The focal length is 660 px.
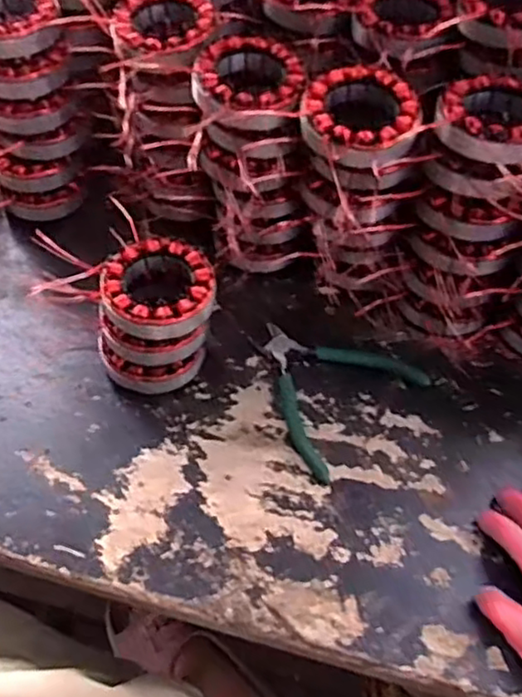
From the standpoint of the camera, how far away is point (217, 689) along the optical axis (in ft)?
2.374

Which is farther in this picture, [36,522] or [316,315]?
[316,315]

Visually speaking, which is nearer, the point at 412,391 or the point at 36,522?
the point at 36,522

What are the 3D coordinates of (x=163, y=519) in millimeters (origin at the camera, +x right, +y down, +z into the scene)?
(-73, 127, 489)

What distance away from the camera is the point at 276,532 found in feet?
1.600

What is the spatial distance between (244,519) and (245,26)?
17.35 inches

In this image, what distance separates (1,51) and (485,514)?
53.1 centimetres

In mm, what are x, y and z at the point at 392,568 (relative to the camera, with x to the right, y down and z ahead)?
(93, 157, 476)

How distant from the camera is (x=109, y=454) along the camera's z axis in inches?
20.43

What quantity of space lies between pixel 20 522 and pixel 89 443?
0.260 feet

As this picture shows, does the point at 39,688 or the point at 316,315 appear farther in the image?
the point at 316,315

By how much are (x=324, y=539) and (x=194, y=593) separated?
0.101 metres

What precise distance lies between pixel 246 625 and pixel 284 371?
208mm

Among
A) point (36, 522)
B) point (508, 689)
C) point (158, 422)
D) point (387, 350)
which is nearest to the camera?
point (508, 689)

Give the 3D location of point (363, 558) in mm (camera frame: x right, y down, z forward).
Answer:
(73, 151, 479)

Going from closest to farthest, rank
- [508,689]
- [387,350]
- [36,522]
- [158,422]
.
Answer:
[508,689] → [36,522] → [158,422] → [387,350]

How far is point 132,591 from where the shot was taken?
0.457m

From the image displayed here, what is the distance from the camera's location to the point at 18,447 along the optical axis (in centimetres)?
51.9

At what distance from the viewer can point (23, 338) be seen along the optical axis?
579 millimetres

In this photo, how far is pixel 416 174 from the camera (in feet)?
1.722

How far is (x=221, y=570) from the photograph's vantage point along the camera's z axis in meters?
0.467

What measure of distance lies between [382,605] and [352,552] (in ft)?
0.131

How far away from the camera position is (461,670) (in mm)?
434
